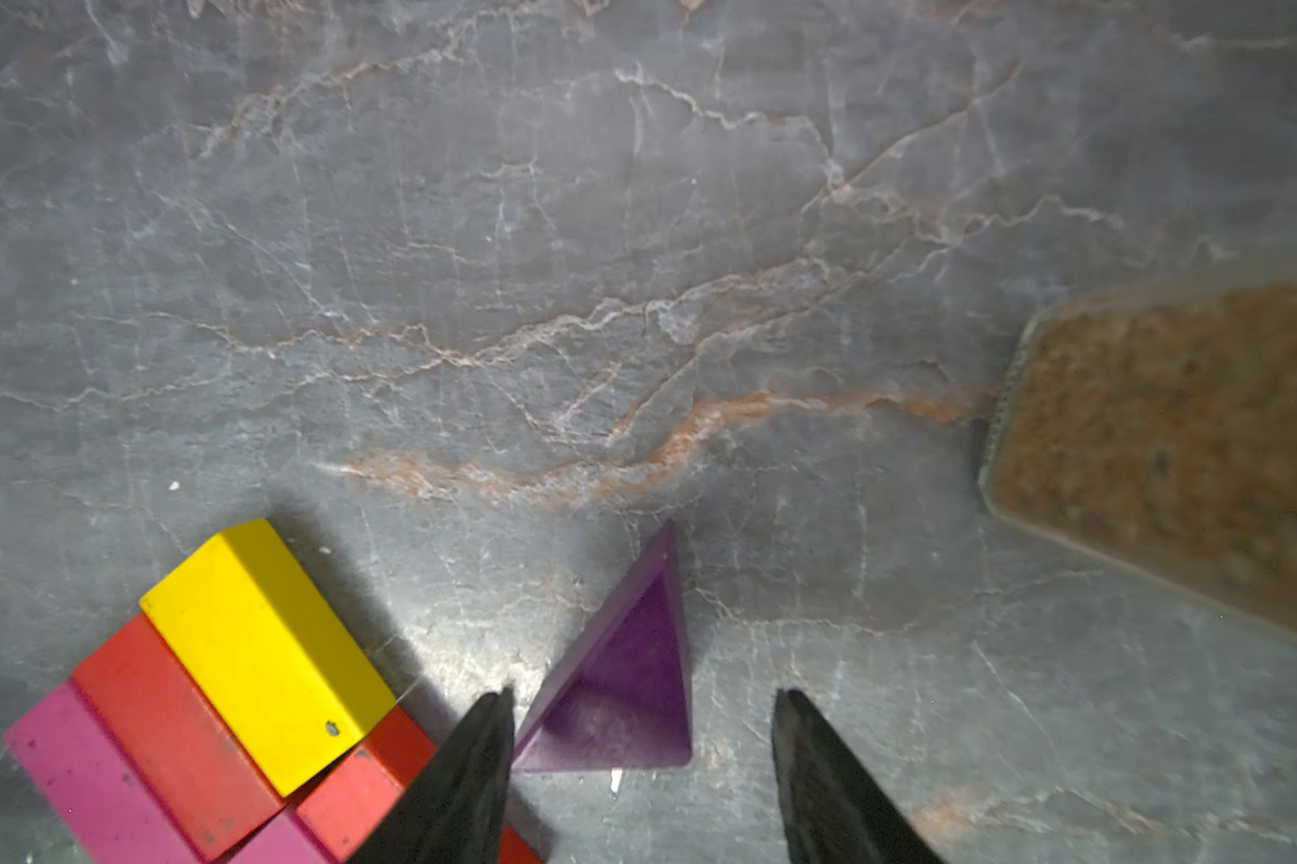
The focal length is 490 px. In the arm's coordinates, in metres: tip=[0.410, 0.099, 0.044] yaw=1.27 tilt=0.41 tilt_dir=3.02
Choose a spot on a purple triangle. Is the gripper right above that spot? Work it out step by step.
Purple triangle: at (610, 709)
Going straight down, the gripper lands at: (647, 700)
Gap right in the image: about -0.007 m
Gap up in the image: about -0.002 m
Image right, in the arm's axes = (cos(yaw), sin(yaw)) = (cos(1.27), sin(1.27)) = (0.296, 0.955)
Image up, in the arm's axes = (-sin(yaw), cos(yaw)) = (-0.955, 0.296)
Move = gap right * image right + gap up * image up = -0.007 * (0.296, 0.955) + (-0.002) * (-0.955, 0.296) = (0.000, -0.007) m
Target = tip + move = (0.410, 0.099) + (0.000, -0.007) = (0.410, 0.092) m
Length of the move = sqrt(0.000^2 + (-0.007)^2) = 0.007 m
Lined up (within 0.02 m)? 0.007 < 0.02, so yes
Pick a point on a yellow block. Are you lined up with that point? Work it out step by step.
Yellow block: at (250, 627)
Going straight down, the gripper lands at: (647, 700)
Gap right in the image: about -0.101 m
Gap up in the image: about 0.003 m
Image right, in the arm's axes = (cos(yaw), sin(yaw)) = (cos(1.27), sin(1.27)) = (0.296, 0.955)
Image up, in the arm's axes = (-sin(yaw), cos(yaw)) = (-0.955, 0.296)
Move = gap right * image right + gap up * image up = -0.101 * (0.296, 0.955) + 0.003 * (-0.955, 0.296) = (-0.033, -0.096) m
Target = tip + move = (0.410, 0.099) + (-0.033, -0.096) = (0.377, 0.003) m
Length of the move = sqrt((-0.033)^2 + (-0.096)^2) = 0.102 m
Lined up (within 0.02 m)? 0.102 >= 0.02, so no
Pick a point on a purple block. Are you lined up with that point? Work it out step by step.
Purple block: at (60, 743)
Going straight down, the gripper lands at: (647, 700)
Gap right in the image: about -0.158 m
Gap up in the image: about -0.029 m
Image right, in the arm's axes = (cos(yaw), sin(yaw)) = (cos(1.27), sin(1.27)) = (0.296, 0.955)
Image up, in the arm's axes = (-sin(yaw), cos(yaw)) = (-0.955, 0.296)
Move = gap right * image right + gap up * image up = -0.158 * (0.296, 0.955) + (-0.029) * (-0.955, 0.296) = (-0.019, -0.159) m
Target = tip + move = (0.410, 0.099) + (-0.019, -0.159) = (0.391, -0.060) m
Length of the move = sqrt((-0.019)^2 + (-0.159)^2) = 0.160 m
Lined up (within 0.02 m)? 0.160 >= 0.02, so no
